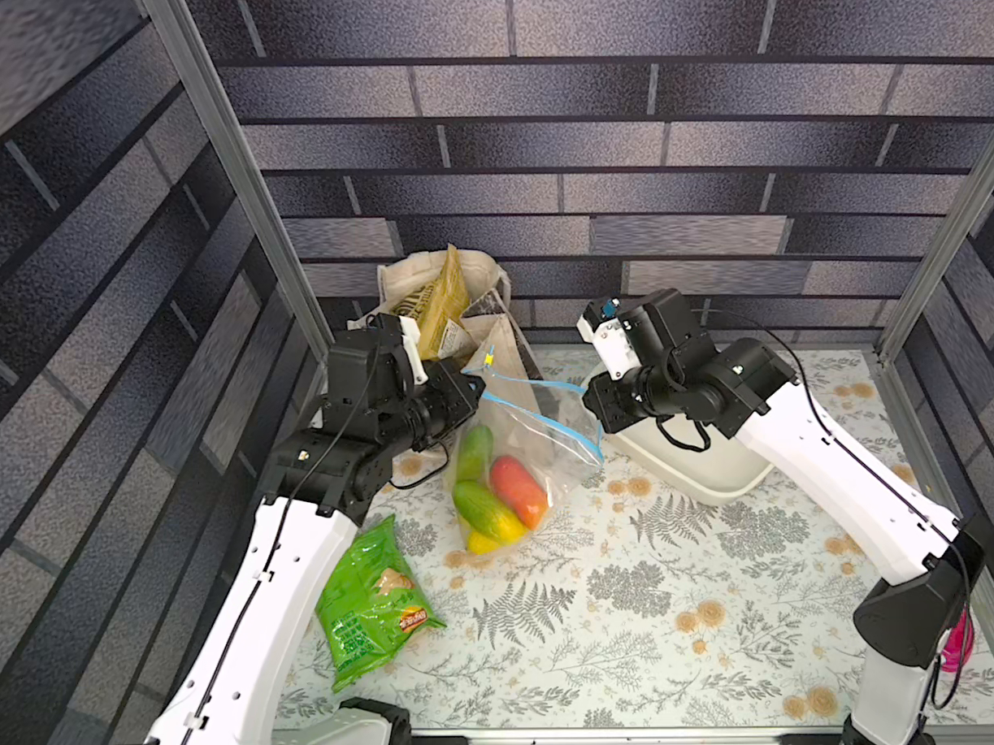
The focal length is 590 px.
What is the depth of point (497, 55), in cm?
84.6
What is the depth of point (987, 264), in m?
0.979
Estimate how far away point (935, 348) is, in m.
1.124
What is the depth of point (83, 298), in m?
0.656
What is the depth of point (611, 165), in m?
0.971
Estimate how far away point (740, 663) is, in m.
0.845
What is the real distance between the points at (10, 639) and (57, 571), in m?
0.072
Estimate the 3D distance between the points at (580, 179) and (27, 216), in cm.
71.1
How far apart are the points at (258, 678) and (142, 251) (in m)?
0.617
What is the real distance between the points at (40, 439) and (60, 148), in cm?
30.8
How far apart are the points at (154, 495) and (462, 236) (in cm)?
62.1
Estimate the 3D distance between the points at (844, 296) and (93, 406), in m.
1.224
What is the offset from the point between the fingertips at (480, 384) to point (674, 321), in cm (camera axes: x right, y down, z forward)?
21.1, -5.5, -16.3
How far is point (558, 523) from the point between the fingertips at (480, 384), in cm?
35.6
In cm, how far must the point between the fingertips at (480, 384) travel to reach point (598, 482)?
38.2
